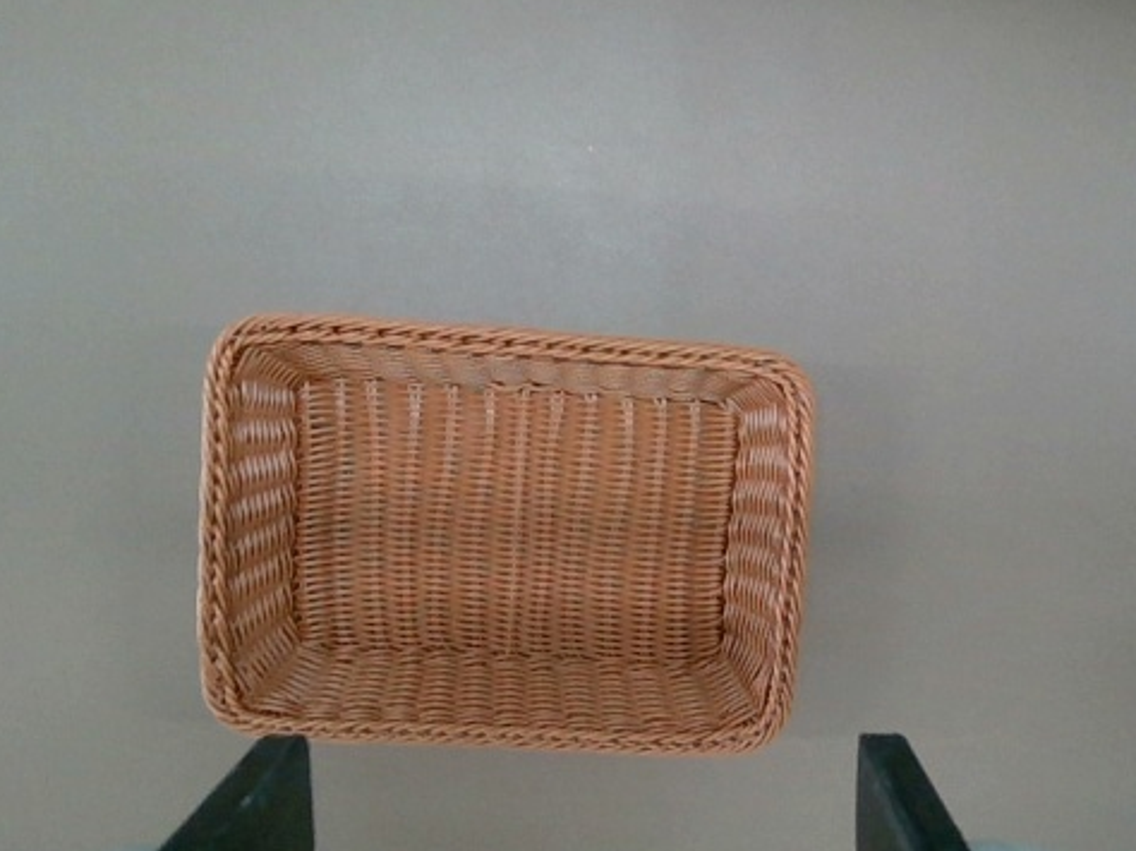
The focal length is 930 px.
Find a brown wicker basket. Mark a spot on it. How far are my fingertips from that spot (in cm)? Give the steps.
Where the fingertips would meet: pixel (586, 754), depth ≈ 16.4 cm
Brown wicker basket: pixel (528, 538), depth ≈ 59.6 cm
Forward = object depth − fingertip depth = 59.6 − 16.4 = 43.2 cm
Right of the fingertips ≈ -6.4 cm
Down from the fingertips ≈ 2.4 cm
Total distance = √(forward² + right² + down²) = √(43.2² + (-6.4)² + 2.4²) = 43.7 cm
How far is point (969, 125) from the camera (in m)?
0.59
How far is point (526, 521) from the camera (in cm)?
59.5
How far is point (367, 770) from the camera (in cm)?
60.6
